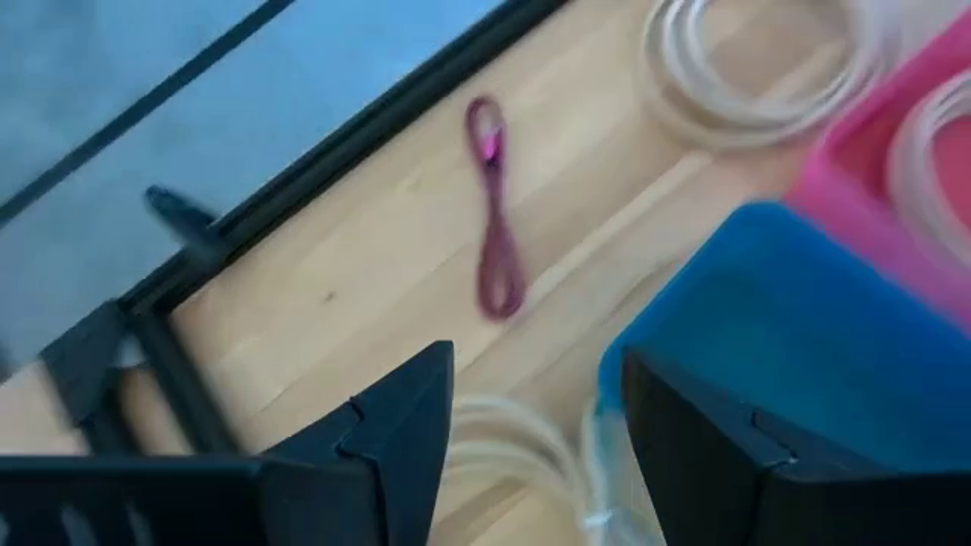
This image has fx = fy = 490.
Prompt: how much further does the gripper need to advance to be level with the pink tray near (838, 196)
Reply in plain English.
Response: Moving straight along its axis, the tool tip reaches the level of the pink tray near (838, 196) after 7.8 in.

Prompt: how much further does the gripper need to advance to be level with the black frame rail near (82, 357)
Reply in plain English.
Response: Moving straight along its axis, the tool tip reaches the level of the black frame rail near (82, 357) after 7.1 in.

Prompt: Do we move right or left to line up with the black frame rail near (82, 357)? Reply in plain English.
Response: To bring the tool in line with the black frame rail near (82, 357), nudge it left.

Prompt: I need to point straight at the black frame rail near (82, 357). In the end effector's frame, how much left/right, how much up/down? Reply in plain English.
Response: The in-plane displacement from the gripper axis to the black frame rail near (82, 357) amounts to 10.8 in left and 3.9 in down.

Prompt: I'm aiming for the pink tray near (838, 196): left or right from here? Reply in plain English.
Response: In this image, the pink tray near (838, 196) sits on the gripper's right.

